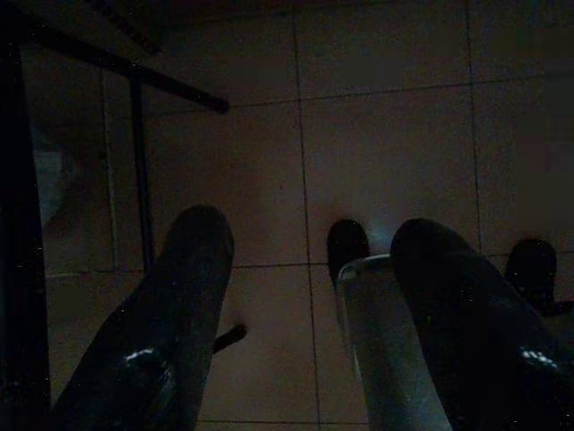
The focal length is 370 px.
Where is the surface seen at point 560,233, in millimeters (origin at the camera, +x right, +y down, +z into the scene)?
(467, 33, 625)

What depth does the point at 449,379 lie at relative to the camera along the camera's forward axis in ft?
0.235

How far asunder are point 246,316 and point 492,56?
2.123ft

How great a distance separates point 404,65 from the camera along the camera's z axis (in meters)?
0.645

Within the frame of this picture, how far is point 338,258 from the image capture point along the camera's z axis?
65.3cm

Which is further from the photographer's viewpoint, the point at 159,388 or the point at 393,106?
the point at 393,106

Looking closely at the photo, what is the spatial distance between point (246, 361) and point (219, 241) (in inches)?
27.04

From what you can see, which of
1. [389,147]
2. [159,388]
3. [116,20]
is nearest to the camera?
[159,388]

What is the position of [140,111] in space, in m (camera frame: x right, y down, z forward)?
(-0.228, -0.157, 0.555)

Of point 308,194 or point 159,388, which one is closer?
point 159,388

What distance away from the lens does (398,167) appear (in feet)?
2.154

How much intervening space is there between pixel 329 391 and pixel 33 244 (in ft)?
1.878

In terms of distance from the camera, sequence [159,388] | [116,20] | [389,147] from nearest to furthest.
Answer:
[159,388], [116,20], [389,147]

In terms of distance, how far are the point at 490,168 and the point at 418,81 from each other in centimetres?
19.8

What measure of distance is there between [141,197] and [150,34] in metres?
0.295

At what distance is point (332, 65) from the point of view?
66.2 cm

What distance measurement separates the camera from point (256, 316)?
70.5cm

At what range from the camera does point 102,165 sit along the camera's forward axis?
73.1cm

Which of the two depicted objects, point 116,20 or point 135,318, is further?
point 116,20

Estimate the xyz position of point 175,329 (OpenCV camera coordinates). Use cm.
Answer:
(-1.9, 1.9, 6.0)

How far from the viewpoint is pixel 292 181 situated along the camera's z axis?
2.249 feet

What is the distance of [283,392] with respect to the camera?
2.313 feet

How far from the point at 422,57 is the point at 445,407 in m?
0.680
